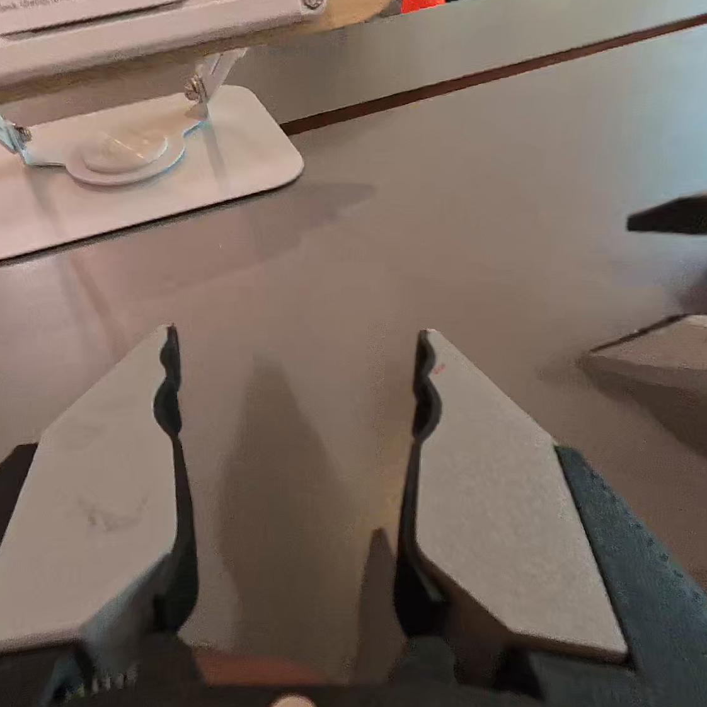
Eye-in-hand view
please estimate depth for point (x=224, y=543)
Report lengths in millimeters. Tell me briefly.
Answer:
Estimated at 184 millimeters.
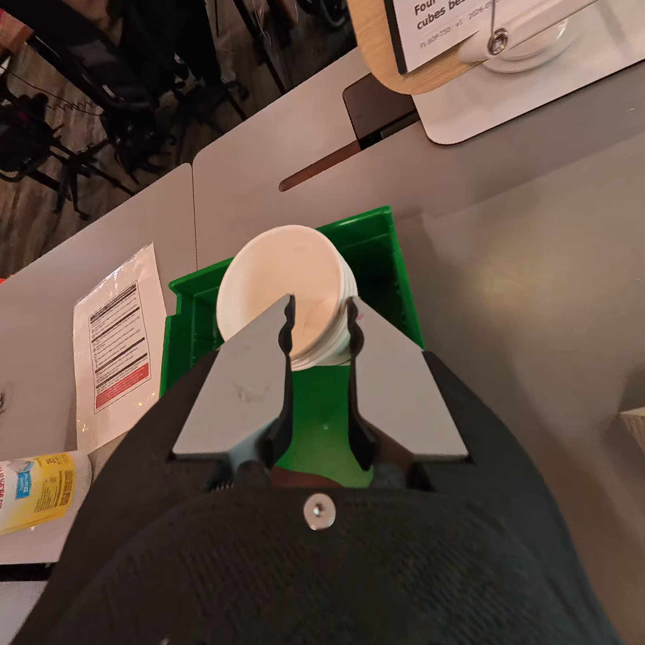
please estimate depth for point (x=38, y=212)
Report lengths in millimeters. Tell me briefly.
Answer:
Estimated at 2614 millimeters.
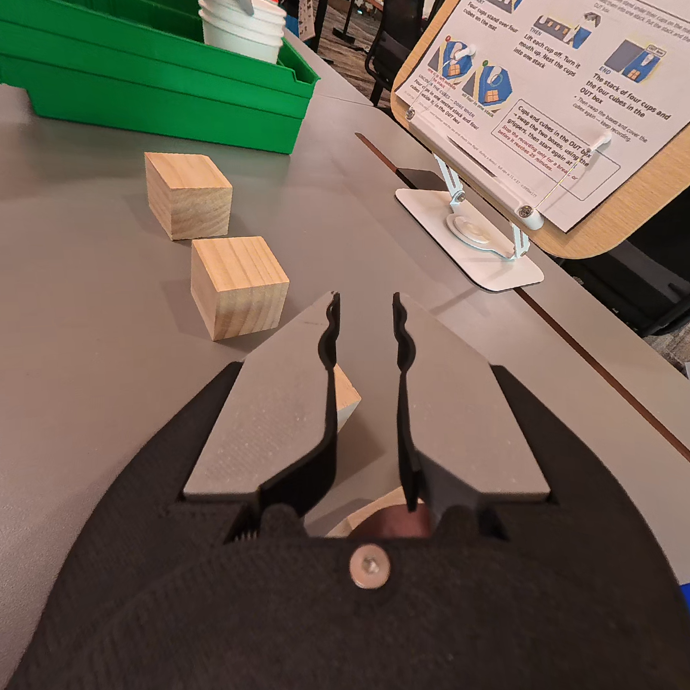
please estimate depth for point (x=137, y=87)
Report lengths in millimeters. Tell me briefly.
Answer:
Estimated at 351 millimeters.
